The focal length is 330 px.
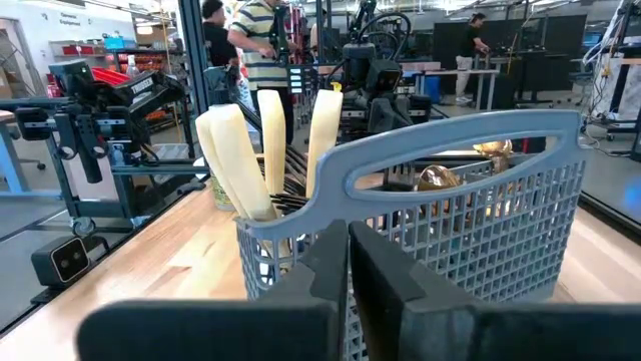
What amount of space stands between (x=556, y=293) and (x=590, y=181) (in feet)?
9.398

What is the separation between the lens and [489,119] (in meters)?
0.223

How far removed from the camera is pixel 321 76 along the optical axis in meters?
2.231

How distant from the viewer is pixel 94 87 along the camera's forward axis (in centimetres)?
74.2

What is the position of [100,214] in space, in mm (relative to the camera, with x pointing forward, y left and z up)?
(1889, 1279, -214)

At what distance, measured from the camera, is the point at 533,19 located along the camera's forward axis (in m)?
4.117

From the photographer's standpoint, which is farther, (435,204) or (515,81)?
(515,81)

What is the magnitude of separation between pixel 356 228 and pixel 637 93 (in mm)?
4989

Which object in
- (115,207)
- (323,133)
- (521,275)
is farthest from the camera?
(115,207)

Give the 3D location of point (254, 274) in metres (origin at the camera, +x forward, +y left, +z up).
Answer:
(0.202, 0.040, -0.060)

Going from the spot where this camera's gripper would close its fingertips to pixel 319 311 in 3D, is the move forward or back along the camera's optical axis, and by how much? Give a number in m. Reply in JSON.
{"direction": "back", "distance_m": 0.074}

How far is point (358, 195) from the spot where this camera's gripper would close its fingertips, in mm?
83

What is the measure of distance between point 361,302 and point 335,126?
15.3 centimetres

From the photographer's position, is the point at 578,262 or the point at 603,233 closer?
the point at 578,262

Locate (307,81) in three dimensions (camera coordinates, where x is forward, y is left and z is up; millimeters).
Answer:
(2270, 76, 669)

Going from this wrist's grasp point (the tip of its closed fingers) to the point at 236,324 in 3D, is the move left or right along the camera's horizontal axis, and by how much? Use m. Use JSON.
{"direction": "left", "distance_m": 0.019}

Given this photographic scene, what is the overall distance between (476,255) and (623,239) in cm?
33.2

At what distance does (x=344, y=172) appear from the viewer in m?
0.182

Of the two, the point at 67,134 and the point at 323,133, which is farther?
the point at 67,134

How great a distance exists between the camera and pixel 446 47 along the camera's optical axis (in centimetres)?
405.0

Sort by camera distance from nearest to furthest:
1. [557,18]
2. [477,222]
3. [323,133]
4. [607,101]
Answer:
[323,133] < [477,222] < [607,101] < [557,18]

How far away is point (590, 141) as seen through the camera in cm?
344.9

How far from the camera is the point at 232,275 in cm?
40.1

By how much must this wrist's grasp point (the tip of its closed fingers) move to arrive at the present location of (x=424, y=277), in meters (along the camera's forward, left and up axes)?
(-0.042, -0.011, -0.002)

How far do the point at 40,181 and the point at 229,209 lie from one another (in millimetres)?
3203

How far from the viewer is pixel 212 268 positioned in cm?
41.7

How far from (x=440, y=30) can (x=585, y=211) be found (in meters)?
4.082
